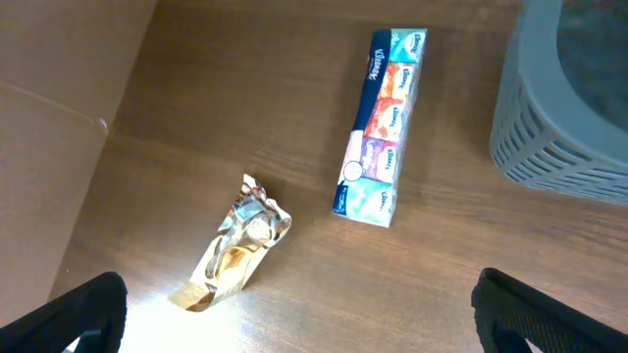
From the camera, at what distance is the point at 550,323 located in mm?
65

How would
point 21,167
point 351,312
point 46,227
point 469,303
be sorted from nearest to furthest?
point 469,303 → point 351,312 → point 21,167 → point 46,227

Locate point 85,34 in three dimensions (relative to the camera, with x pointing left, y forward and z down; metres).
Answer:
(0.394, 0.542, -0.245)

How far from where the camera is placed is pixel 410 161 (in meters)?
0.453

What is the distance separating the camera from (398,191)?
1.472 feet

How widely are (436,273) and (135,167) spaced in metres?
0.533

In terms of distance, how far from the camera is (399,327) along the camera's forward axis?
0.413 meters

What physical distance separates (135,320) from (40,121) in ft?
1.171

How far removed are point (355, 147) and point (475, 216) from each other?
0.182m

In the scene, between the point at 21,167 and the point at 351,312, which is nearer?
the point at 351,312

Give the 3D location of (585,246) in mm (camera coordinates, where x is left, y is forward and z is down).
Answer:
(-325, 379, 83)

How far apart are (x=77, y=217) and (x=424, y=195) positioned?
0.618m

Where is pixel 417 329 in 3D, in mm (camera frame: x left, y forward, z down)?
(-132, 407, 197)

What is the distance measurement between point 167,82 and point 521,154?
58.4cm

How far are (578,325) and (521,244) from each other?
1.307 ft

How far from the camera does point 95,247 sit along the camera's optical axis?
0.567 metres

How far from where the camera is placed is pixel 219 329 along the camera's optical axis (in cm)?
47.6

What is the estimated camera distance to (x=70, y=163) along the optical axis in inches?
22.11

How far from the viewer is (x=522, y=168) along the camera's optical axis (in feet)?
1.008

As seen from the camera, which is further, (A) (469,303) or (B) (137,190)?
(B) (137,190)

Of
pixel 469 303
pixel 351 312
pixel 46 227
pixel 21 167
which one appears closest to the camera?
pixel 469 303

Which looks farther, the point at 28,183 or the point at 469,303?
the point at 28,183

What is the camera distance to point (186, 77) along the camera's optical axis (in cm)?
58.9
